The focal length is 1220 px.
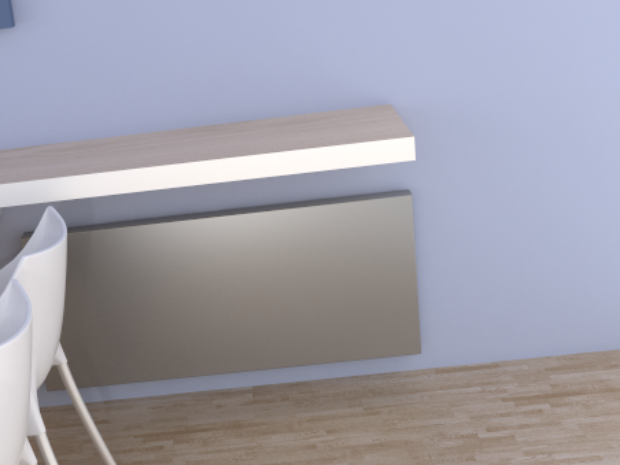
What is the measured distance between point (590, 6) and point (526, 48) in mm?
204

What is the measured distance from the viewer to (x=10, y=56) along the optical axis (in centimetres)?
349

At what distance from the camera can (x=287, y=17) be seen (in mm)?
3519

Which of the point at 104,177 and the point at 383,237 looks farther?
the point at 383,237

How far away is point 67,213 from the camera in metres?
3.63

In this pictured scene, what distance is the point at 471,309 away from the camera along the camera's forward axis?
381 centimetres

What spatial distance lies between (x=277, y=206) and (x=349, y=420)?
2.17 feet

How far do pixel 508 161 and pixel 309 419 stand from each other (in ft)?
3.13

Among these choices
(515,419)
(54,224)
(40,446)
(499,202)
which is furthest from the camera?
(499,202)

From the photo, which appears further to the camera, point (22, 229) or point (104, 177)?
point (22, 229)

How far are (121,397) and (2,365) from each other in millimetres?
1677

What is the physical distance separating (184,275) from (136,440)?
1.69 ft

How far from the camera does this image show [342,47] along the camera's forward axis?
11.7ft

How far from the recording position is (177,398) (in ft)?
12.4

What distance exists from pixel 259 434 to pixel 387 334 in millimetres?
521

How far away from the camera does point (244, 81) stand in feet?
11.7

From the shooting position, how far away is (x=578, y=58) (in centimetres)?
362

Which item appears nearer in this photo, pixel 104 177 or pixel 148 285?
pixel 104 177

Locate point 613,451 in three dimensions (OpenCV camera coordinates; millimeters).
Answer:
(783, 572, 3233)

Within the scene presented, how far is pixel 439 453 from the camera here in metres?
3.29

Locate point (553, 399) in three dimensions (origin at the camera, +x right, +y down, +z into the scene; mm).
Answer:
(693, 482, 3563)

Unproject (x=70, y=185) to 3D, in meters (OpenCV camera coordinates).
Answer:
(-0.62, -0.12, 3.14)

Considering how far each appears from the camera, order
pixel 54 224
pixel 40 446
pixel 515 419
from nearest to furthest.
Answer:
pixel 40 446, pixel 54 224, pixel 515 419
